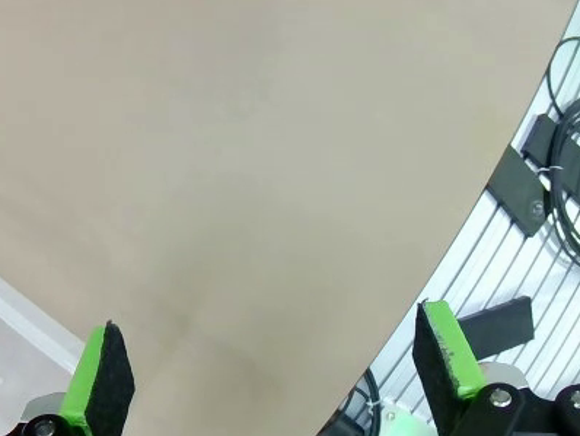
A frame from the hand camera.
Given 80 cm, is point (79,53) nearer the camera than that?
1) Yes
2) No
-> 1
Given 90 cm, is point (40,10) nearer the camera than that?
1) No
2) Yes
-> 2
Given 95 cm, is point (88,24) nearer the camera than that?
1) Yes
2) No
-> 1
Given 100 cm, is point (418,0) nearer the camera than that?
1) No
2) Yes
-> 2
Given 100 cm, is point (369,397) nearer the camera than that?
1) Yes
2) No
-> 1
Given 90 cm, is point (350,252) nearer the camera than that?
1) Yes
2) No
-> 1
